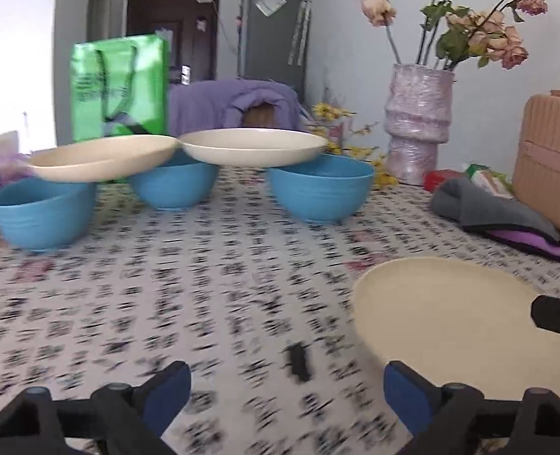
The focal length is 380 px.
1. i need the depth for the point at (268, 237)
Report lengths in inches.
17.2 in
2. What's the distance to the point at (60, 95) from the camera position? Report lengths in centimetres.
249.2 cm
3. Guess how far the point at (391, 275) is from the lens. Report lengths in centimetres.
31.3 cm
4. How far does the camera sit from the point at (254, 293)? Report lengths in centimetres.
32.3 cm
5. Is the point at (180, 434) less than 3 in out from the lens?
Nope
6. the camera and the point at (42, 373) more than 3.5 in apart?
Yep
